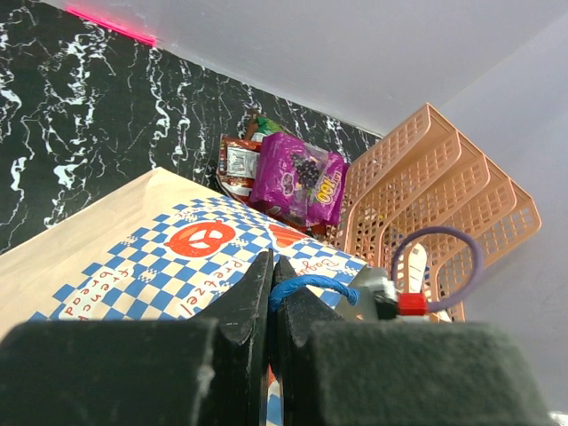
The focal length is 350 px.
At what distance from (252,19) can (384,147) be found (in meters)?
0.378

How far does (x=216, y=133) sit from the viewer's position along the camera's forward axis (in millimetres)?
679

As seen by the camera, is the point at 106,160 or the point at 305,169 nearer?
the point at 106,160

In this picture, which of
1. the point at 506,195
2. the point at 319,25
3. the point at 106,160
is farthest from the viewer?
the point at 319,25

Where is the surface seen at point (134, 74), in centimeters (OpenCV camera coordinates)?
(-26.2, -25.9, 63.2)

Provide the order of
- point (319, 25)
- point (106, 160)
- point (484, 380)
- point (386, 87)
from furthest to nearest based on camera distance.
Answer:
1. point (386, 87)
2. point (319, 25)
3. point (106, 160)
4. point (484, 380)

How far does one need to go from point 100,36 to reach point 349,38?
51.9cm

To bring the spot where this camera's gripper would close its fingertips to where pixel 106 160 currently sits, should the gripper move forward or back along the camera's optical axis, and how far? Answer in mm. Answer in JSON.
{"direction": "forward", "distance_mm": 369}

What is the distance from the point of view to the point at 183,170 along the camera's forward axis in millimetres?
591

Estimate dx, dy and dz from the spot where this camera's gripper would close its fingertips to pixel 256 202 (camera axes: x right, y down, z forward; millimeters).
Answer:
(-33, -40, 442)

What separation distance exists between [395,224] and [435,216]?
0.107 metres

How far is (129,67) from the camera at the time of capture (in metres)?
0.632

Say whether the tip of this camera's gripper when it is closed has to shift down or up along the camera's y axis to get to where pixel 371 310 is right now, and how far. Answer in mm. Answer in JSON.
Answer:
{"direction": "down", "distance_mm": 49}

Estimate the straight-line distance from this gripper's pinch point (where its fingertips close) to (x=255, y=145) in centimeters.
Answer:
51.8

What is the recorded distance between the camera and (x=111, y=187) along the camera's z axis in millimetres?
503

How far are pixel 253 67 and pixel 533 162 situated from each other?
694 mm

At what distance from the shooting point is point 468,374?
3.0cm

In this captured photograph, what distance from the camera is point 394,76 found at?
910 millimetres

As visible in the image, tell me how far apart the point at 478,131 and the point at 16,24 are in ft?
3.379

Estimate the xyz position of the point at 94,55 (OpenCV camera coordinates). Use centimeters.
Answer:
(-32.0, -27.9, 60.0)

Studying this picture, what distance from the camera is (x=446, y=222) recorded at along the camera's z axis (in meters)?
0.759

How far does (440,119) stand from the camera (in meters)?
0.626

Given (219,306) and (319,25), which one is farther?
(319,25)

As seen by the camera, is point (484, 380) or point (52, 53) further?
point (52, 53)

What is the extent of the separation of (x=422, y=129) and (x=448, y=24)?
1.266ft

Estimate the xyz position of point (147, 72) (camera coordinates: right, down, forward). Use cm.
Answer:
(-24.6, -27.0, 65.3)

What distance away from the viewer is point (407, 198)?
655mm
